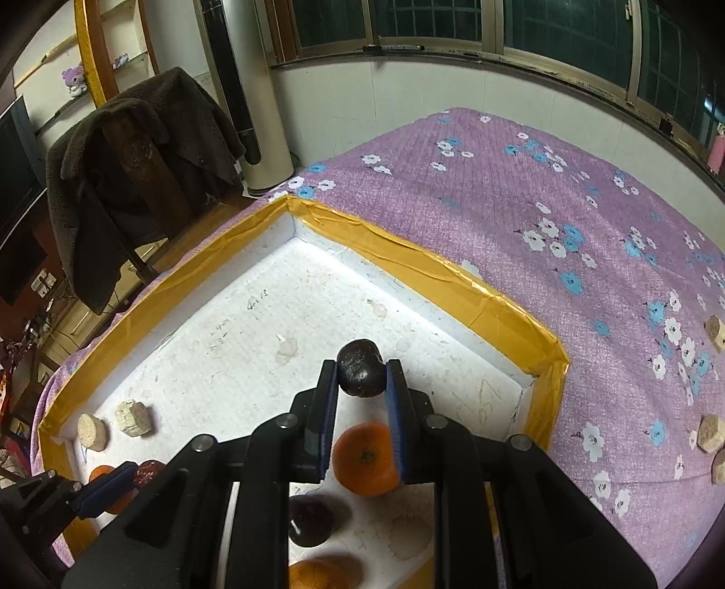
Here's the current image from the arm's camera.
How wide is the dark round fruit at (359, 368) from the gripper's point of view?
around 1.9cm
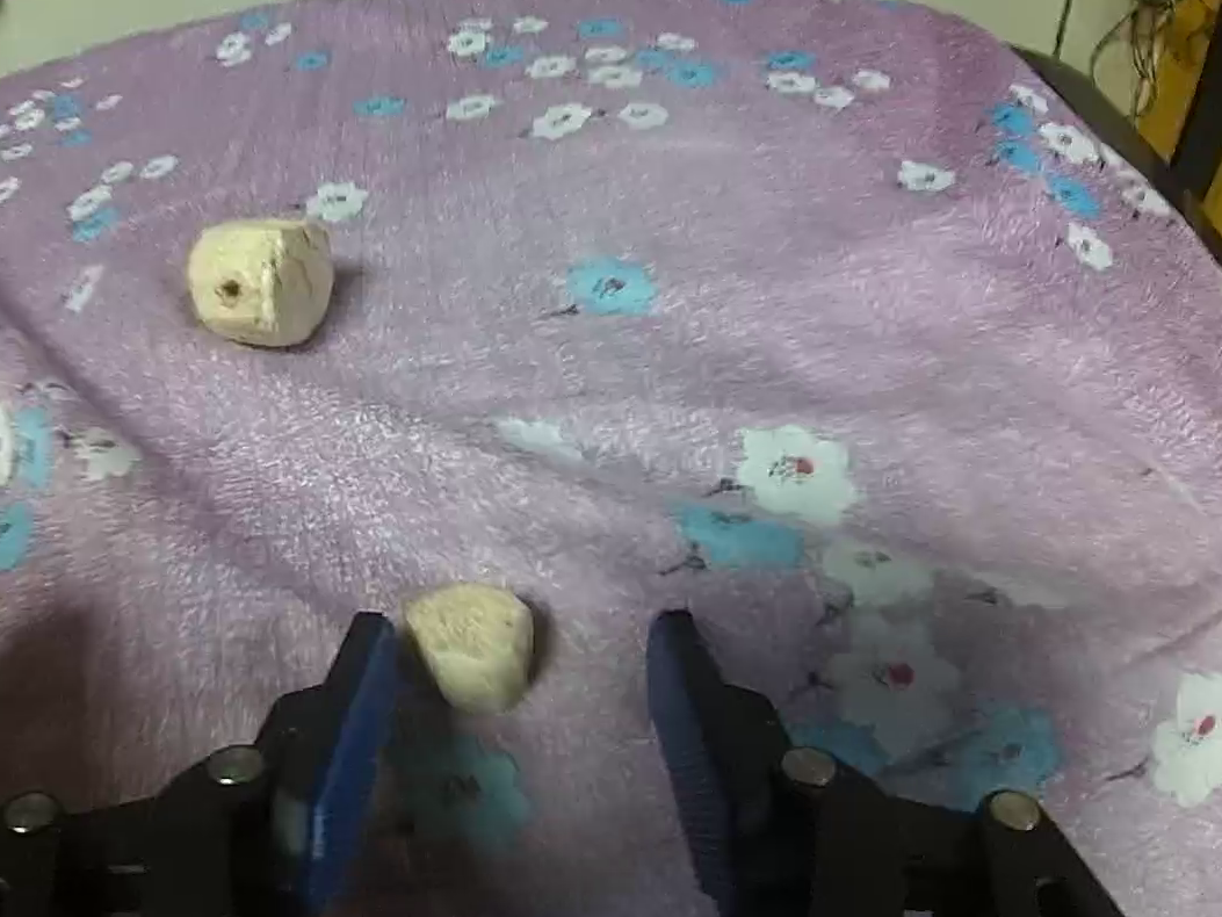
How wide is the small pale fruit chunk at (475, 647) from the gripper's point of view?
around 1.9cm
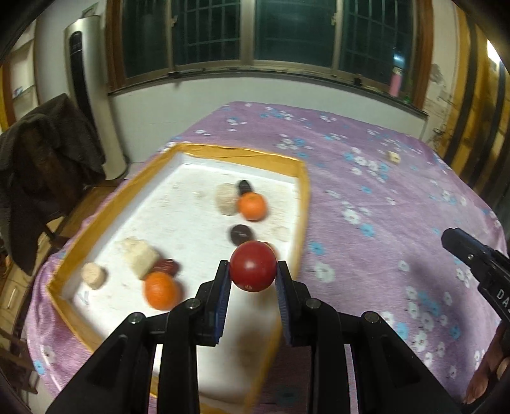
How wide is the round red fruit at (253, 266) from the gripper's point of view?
around 2.6cm
